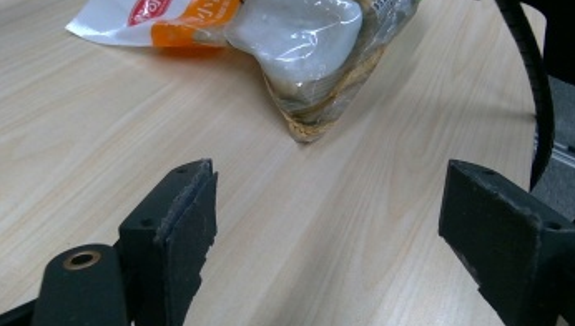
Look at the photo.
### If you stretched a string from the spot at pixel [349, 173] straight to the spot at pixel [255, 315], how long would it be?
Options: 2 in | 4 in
4 in

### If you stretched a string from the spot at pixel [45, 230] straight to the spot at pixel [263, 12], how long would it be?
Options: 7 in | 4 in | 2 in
7 in

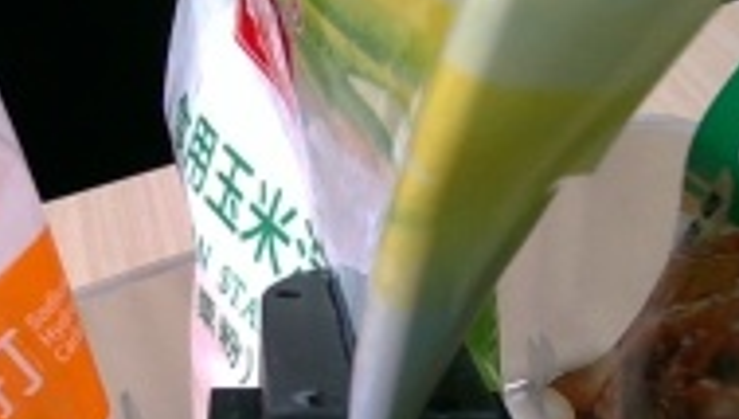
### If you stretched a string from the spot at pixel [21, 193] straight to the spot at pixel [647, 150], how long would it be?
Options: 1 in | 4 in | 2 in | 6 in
6 in

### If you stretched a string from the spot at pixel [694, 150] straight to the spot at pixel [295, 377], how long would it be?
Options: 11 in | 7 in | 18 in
7 in

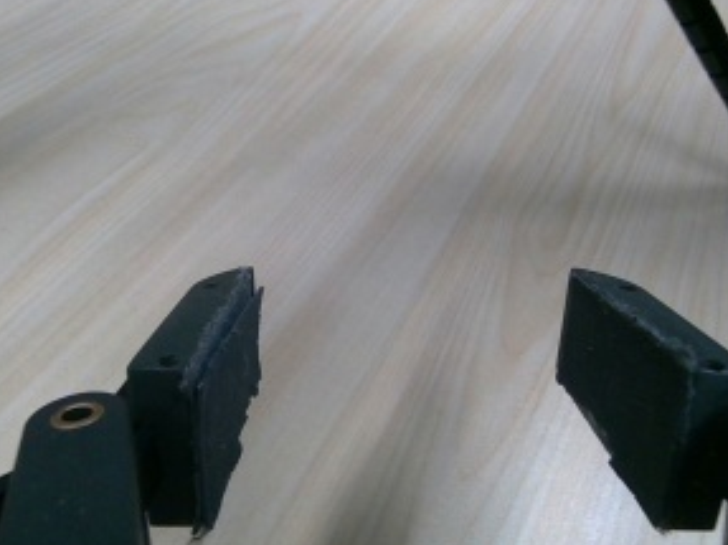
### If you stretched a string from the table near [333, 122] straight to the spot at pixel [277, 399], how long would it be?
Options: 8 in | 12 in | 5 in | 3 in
5 in

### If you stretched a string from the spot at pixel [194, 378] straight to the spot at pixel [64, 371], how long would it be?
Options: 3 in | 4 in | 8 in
4 in

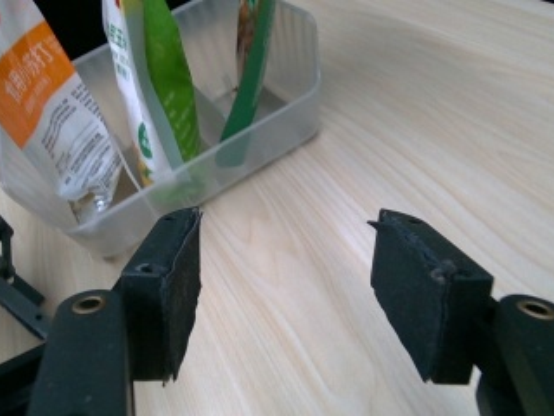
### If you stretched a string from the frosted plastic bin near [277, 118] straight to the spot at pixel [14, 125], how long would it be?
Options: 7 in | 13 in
7 in

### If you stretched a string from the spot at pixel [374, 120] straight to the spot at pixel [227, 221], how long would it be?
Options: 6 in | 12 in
6 in

